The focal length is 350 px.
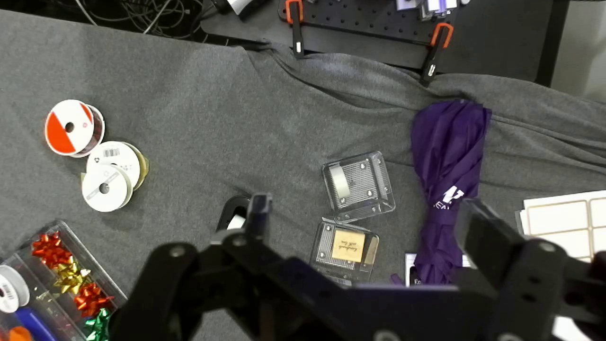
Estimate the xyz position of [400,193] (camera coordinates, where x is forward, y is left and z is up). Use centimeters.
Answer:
(62.1, -17.3, -3.8)

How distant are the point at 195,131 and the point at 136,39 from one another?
7.79 inches

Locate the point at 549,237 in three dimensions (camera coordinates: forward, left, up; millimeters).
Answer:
(617, -438, -117)

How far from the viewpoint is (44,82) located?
25.29 inches

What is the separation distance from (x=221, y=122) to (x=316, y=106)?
0.175m

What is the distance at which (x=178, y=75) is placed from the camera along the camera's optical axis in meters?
0.630

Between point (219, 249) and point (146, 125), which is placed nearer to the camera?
point (219, 249)

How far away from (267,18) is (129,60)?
10.31 inches

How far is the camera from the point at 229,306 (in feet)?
0.380

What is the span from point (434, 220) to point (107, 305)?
61.4 cm

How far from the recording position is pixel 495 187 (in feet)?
2.021

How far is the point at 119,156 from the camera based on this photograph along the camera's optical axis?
24.18 inches

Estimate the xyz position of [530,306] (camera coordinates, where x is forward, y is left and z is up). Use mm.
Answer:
(82, -53, -31)

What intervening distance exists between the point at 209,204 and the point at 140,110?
0.702ft

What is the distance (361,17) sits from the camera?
597 mm

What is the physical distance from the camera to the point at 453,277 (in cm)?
56.6

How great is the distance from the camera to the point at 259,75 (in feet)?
2.039

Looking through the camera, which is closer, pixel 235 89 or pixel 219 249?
pixel 219 249

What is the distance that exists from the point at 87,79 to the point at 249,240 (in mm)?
673

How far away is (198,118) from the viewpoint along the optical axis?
63.2cm
